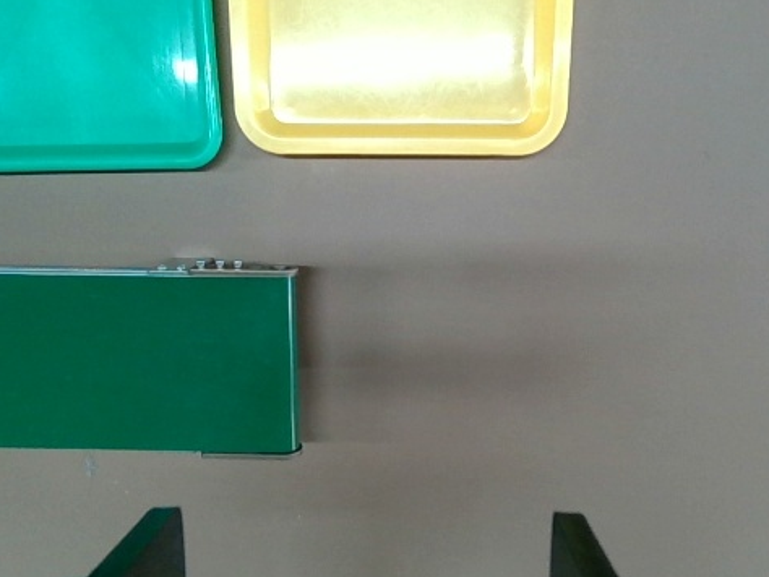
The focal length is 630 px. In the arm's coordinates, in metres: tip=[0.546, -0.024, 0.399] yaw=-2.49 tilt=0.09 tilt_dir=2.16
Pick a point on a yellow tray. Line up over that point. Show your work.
Yellow tray: pixel (398, 29)
Where the gripper would land: (399, 276)
Gap right in the picture ≈ 0.002 m
Gap up in the picture ≈ 0.205 m
Picture right, in the arm's axes = (cos(yaw), sin(yaw)) = (cos(-2.49), sin(-2.49)) = (-0.795, -0.606)
Picture up, in the arm's axes = (-sin(yaw), cos(yaw)) = (0.606, -0.795)
Move = gap right × picture right + gap up × picture up = 0.002 × (-0.795, -0.606) + 0.205 × (0.606, -0.795) = (0.123, -0.164) m
Target = tip + move = (0.546, -0.024) + (0.123, -0.164) = (0.669, -0.188) m
Distance to move = √(0.123² + (-0.164)²) = 0.205 m
Lined up before the move (within 0.02 m)? 0.205 ≥ 0.02, so no
